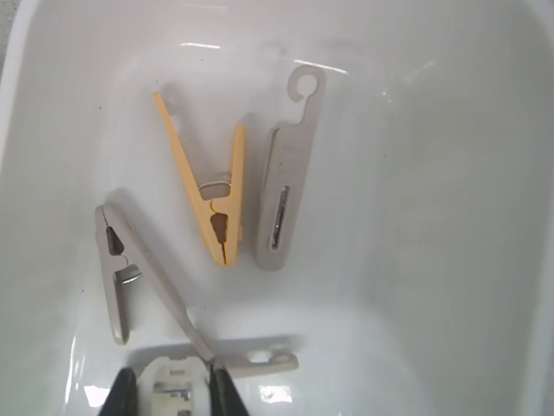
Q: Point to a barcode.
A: I can't answer that: there isn't a barcode in the photo.
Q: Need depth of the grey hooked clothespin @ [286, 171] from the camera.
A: 14.7 cm
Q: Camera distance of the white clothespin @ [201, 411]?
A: 8.7 cm
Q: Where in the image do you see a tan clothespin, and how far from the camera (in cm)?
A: [233, 203], 15.2 cm
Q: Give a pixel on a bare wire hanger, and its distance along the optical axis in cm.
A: I can't see the bare wire hanger here.
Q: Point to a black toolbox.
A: I can't tell, because I don't see any black toolbox.
